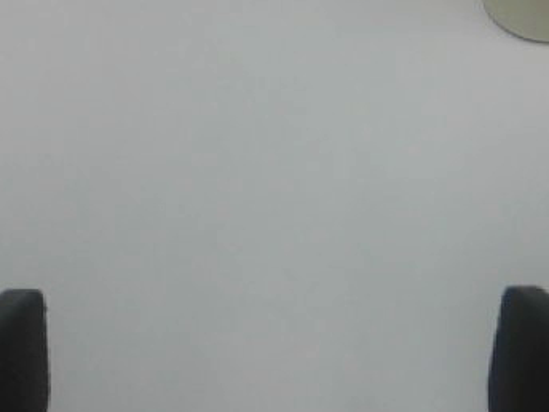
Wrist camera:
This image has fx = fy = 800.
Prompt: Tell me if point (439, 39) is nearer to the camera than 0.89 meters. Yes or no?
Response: Yes

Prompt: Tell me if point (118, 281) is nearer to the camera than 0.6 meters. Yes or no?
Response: Yes

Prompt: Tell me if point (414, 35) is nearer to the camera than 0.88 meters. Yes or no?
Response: Yes

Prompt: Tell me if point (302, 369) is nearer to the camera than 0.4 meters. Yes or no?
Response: Yes

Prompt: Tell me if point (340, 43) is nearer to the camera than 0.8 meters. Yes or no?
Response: Yes

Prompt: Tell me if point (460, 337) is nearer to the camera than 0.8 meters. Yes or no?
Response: Yes

